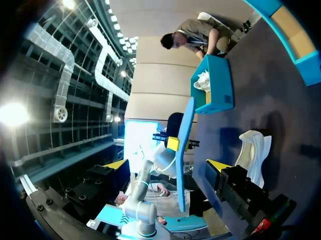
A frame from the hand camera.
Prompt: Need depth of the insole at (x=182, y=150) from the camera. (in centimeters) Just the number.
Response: 18.2

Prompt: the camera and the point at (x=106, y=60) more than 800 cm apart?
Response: nope

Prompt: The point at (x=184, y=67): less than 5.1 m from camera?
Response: yep

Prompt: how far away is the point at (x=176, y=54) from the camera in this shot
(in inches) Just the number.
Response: 87.7

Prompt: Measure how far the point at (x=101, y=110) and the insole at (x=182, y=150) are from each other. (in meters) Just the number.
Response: 6.424

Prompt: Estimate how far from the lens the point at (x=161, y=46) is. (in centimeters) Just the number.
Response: 213.2

